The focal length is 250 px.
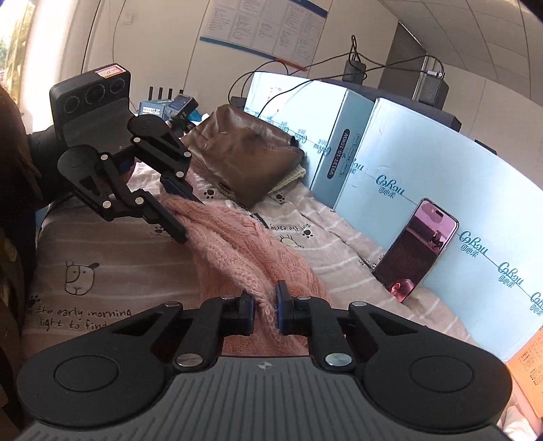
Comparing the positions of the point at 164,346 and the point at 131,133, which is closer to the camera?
the point at 164,346

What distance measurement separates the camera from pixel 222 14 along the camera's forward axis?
1506 millimetres

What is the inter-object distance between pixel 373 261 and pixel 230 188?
0.28m

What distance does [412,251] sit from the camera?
1.109 feet

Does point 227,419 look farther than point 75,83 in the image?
No

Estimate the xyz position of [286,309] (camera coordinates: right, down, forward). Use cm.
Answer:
(1.0, 3.5, 10.3)

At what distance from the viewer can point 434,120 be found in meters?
0.33

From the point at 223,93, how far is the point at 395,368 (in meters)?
2.26

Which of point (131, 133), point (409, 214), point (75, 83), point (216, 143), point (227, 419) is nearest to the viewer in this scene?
point (227, 419)

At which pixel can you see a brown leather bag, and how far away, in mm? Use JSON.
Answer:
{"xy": [244, 153], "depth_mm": 513}

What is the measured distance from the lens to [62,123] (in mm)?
169

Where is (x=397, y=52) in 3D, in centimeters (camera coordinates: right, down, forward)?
(182.0, -234.1, 245.7)

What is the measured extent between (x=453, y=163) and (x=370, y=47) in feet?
9.80

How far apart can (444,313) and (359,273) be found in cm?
16.1

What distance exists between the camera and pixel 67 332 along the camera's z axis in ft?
0.52

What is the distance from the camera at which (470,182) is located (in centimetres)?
27.7

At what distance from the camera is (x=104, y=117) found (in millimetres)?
207

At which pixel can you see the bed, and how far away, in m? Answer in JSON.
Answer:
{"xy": [102, 244], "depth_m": 0.266}

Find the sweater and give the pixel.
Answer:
(237,244)

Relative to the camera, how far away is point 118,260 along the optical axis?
257mm
